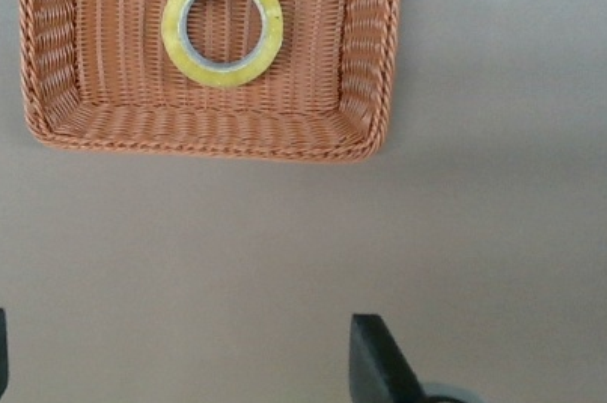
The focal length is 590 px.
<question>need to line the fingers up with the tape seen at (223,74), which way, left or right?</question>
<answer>Right</answer>
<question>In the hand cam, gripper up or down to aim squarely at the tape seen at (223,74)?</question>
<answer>Up</answer>
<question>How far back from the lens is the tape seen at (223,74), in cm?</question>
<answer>~55.6 centimeters</answer>
